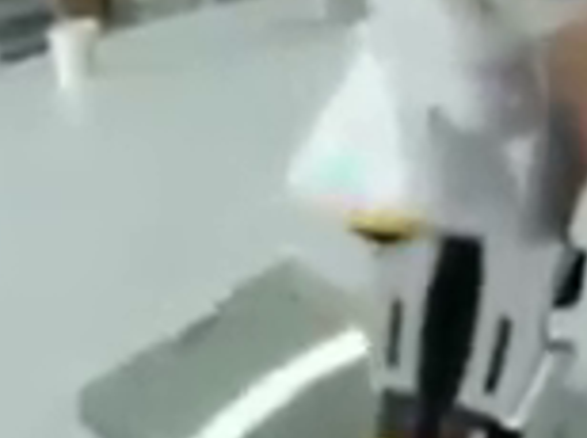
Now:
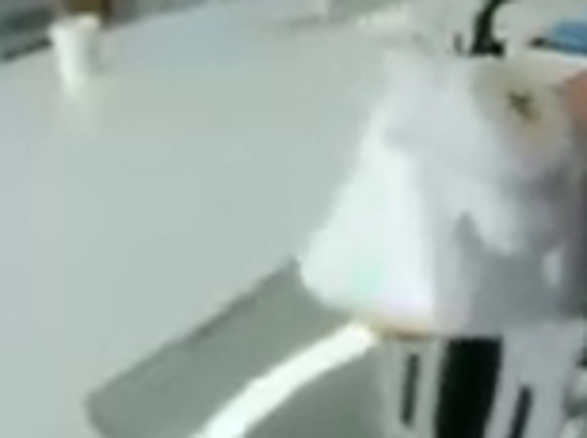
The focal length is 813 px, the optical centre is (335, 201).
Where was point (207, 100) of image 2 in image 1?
[204, 103]
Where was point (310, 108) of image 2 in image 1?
[306, 111]
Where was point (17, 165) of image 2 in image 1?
[14, 166]
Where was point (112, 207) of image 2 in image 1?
[108, 208]
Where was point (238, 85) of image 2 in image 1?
[234, 88]
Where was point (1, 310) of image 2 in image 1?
out of view
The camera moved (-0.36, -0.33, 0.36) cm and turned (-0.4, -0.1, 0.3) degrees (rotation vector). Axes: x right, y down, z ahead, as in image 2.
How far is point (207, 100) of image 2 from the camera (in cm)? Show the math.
Match in image 1: (204, 103)
Lens distortion: small
Corrected for the turn = (204, 103) rotated by (0.4, 0.1, -0.3) degrees = (205, 98)
Parallax in x = 205 - 207 = -2 px, too small to triangulate
Estimated depth ~ 99.4 cm
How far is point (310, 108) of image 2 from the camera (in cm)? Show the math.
Match in image 1: (306, 111)
Lens distortion: small
Corrected for the turn = (306, 111) rotated by (0.4, 0.1, -0.3) degrees = (307, 105)
Parallax in x = 307 - 310 = -3 px, too small to triangulate
Estimated depth ~ 95.8 cm
